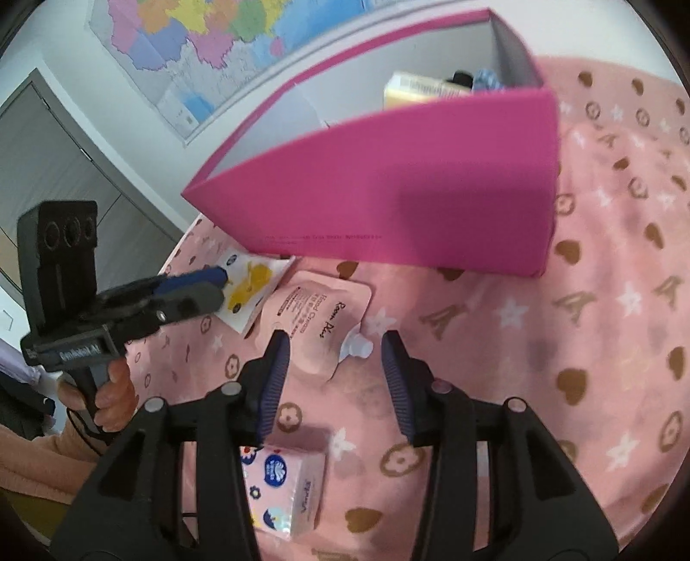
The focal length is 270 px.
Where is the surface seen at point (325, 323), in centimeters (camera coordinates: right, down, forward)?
(-0.6, 3.3, 16.7)

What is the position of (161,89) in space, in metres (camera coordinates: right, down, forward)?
(-0.449, -0.471, 0.452)

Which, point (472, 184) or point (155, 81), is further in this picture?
point (155, 81)

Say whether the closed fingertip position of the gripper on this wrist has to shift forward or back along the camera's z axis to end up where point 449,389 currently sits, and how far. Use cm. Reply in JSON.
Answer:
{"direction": "back", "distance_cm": 5.6}

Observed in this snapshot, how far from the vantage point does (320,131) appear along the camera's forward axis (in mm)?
99

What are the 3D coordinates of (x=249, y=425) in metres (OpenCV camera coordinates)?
(-0.025, 0.045, 0.066)

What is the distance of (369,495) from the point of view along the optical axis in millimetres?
96

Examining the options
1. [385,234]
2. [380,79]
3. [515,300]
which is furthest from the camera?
[380,79]

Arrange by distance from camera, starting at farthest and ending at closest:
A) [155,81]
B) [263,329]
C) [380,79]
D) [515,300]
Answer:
[155,81] → [380,79] → [263,329] → [515,300]

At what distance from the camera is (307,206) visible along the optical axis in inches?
6.14

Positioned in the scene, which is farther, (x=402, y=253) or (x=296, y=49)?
(x=296, y=49)

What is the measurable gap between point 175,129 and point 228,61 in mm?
375

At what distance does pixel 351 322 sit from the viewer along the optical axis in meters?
0.17

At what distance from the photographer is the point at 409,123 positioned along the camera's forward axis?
0.259ft

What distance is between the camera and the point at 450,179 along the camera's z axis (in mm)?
93

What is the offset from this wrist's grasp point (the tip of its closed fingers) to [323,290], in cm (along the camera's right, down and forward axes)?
(-0.9, -2.3, 6.2)

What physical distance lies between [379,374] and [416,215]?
8.7 cm

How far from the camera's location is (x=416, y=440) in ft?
0.21

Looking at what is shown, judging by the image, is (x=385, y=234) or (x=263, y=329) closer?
(x=385, y=234)

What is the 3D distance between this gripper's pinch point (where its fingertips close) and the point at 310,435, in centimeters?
6.2

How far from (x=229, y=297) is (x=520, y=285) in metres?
0.24

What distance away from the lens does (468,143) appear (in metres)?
0.07

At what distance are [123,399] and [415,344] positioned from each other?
0.24 metres

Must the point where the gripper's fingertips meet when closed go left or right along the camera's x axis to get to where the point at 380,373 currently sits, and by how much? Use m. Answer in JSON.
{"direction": "right", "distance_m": 0.024}

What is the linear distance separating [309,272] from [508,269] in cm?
14.7

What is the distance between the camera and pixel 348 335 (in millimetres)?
161

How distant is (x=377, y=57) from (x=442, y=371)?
0.33 m
